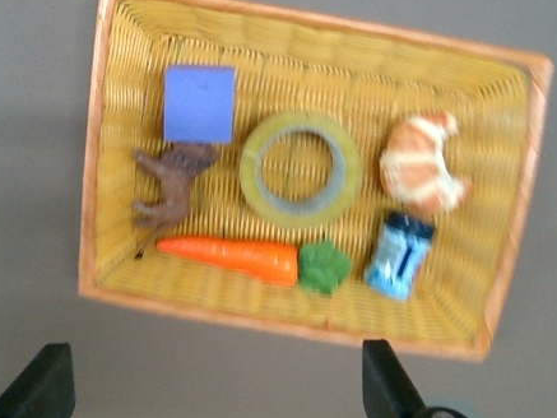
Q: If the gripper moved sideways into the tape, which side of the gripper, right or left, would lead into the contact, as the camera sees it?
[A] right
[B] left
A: [A]
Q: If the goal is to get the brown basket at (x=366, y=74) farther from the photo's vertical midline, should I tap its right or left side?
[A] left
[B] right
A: [A]
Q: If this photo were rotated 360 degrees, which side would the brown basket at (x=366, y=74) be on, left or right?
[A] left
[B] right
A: [B]
